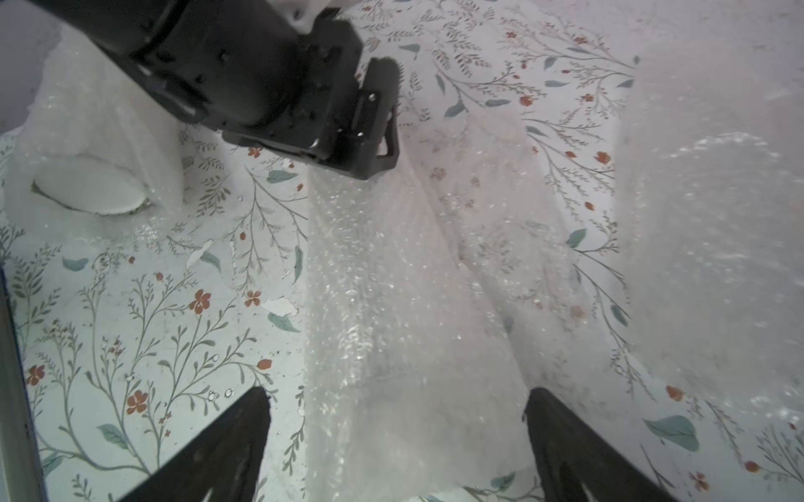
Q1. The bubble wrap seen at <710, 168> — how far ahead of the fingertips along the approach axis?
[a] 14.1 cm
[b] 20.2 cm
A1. a

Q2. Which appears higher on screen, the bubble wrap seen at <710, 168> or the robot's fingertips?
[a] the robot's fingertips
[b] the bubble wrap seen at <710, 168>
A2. b

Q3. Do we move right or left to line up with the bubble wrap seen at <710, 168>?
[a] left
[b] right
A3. b

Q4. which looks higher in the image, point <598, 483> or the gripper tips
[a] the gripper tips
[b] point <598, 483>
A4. a

